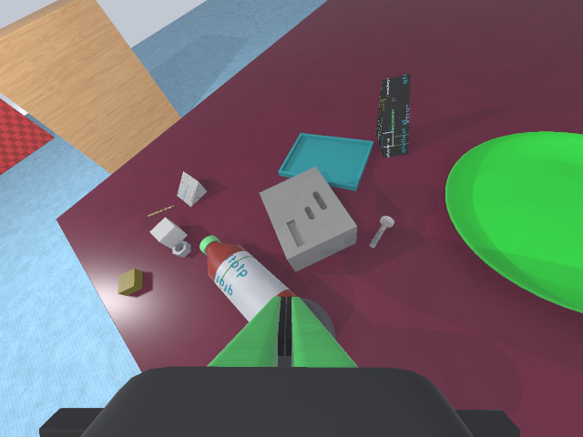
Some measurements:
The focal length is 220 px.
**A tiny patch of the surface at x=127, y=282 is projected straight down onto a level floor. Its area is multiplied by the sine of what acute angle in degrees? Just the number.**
89

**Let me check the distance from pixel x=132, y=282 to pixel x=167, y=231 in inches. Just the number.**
3.9

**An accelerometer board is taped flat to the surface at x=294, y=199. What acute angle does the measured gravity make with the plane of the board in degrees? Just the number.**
90

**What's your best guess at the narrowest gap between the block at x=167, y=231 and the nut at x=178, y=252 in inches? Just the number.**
0.3

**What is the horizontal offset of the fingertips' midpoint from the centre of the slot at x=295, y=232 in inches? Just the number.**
4.6

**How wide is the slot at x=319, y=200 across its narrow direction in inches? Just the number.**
0.4

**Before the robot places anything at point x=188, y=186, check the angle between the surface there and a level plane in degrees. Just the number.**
36

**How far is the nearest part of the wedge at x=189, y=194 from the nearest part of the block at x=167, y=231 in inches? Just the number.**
1.8

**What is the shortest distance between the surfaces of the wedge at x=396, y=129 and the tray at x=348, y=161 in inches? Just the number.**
0.4

